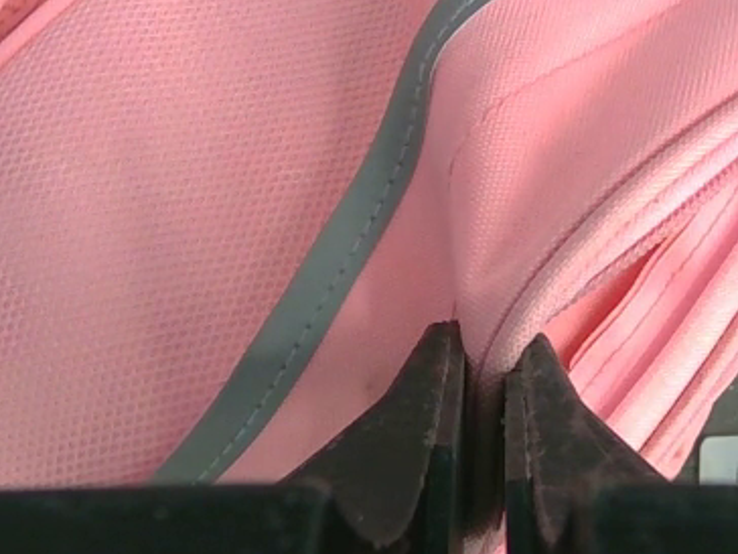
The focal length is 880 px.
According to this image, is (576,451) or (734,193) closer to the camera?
(576,451)

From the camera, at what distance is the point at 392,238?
17.7 cm

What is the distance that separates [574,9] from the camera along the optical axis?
0.512ft

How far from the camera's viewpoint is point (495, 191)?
0.471 ft

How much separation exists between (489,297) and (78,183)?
0.352 ft

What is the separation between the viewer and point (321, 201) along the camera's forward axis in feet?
0.639

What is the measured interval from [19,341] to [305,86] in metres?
0.080

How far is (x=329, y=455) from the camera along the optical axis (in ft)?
0.297

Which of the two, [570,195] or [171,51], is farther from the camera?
[171,51]

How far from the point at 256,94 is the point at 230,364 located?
6.0 cm

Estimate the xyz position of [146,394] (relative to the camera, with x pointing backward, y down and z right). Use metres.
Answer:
(-0.200, 0.025, -0.047)

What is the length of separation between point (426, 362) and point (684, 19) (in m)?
0.083

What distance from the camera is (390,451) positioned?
0.294 ft

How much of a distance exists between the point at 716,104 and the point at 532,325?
54 millimetres

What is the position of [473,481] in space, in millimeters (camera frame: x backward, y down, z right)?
(-120, 28, 15)

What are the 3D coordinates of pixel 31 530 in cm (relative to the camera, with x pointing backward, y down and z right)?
(-3.6, 1.0, -1.3)

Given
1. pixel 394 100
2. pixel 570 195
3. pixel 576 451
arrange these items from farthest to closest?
pixel 394 100 → pixel 570 195 → pixel 576 451

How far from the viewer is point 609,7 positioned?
15.5 cm

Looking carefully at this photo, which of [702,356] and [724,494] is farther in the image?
[702,356]

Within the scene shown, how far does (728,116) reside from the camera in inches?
5.47

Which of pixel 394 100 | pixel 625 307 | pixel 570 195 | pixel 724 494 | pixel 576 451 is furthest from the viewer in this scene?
pixel 625 307

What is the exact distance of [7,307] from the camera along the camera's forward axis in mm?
193

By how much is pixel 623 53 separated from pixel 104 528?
5.46 inches
